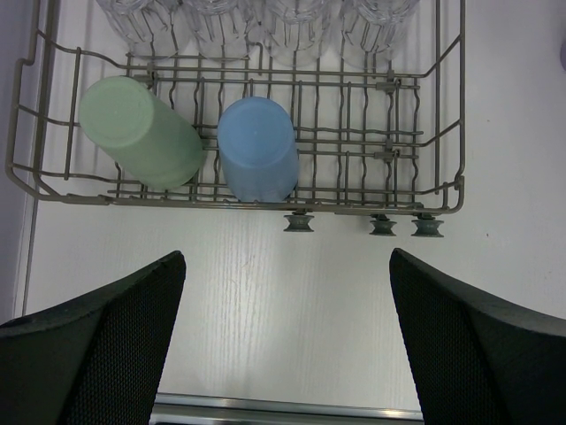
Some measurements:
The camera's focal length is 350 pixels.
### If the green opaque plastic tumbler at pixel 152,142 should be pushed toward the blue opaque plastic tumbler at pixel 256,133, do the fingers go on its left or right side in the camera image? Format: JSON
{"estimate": "left"}

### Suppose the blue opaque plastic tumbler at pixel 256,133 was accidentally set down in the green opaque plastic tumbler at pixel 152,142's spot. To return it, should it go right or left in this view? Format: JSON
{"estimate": "right"}

